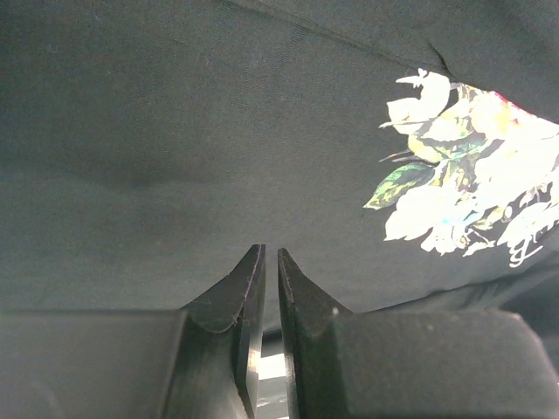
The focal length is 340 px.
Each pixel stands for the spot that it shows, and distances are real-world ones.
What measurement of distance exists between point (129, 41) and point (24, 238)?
0.10 metres

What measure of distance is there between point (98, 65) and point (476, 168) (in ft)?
0.73

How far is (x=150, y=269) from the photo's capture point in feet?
0.64

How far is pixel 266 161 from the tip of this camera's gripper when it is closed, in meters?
0.05

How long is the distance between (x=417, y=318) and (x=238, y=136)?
13.6 cm

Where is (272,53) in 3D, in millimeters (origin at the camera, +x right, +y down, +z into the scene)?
(0, -64, 138)

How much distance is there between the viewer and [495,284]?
1.159 feet

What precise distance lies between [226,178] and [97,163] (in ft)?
0.19

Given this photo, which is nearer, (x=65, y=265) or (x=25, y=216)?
(x=25, y=216)

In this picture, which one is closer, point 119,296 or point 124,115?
point 124,115

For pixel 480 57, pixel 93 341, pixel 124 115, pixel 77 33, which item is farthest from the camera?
pixel 480 57

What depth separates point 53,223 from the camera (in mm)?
158

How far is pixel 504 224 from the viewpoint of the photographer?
281 millimetres

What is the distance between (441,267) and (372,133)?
0.18m

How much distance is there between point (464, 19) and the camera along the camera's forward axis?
15.2 cm

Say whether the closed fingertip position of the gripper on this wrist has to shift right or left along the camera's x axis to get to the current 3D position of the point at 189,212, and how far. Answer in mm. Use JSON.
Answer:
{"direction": "left", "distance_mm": 42}

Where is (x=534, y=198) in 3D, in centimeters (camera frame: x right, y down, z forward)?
(20.9, -1.1, 26.9)

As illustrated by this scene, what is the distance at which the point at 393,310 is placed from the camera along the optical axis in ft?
1.05

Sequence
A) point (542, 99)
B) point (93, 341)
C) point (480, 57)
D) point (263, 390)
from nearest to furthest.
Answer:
point (93, 341), point (480, 57), point (542, 99), point (263, 390)

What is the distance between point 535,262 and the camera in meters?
0.35

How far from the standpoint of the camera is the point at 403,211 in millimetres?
230

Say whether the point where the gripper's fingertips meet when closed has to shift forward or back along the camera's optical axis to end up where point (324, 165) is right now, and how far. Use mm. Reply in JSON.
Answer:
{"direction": "forward", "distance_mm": 35}

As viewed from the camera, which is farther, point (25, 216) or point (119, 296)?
point (119, 296)

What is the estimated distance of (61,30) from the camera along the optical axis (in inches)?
4.41

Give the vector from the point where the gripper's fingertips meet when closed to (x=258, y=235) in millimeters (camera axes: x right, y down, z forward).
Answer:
(-7, -5, 54)

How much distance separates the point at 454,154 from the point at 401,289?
139mm

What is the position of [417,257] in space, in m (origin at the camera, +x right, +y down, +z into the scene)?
(0.117, 0.036, 0.275)
